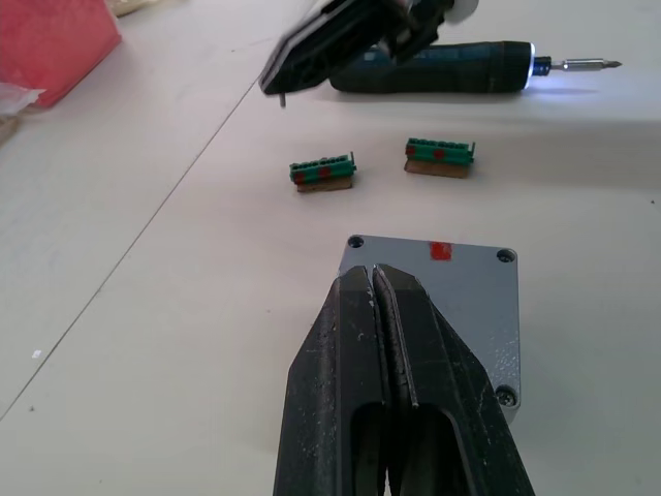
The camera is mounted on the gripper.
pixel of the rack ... no rack visible
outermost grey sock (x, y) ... not found
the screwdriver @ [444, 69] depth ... 13.2 inches
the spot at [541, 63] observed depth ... 12.9 inches
